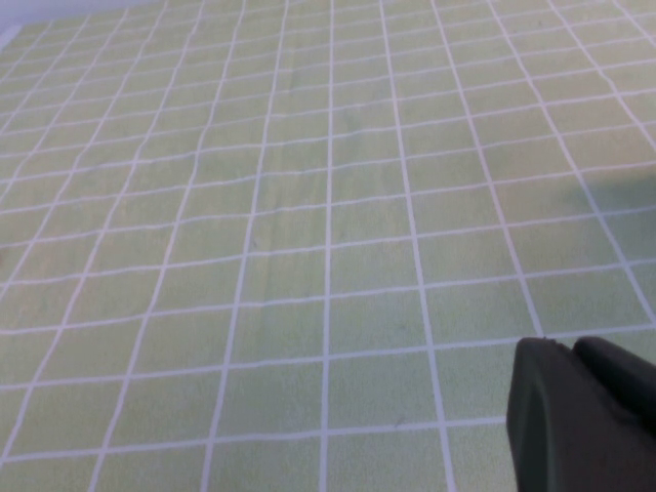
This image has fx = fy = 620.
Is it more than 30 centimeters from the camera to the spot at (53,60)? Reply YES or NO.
YES
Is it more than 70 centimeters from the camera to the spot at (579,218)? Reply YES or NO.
NO
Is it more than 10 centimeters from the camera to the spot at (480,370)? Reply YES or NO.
YES
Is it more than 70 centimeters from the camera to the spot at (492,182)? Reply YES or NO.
NO
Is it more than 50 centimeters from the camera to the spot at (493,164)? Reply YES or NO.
NO
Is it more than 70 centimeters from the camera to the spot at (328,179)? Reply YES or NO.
NO
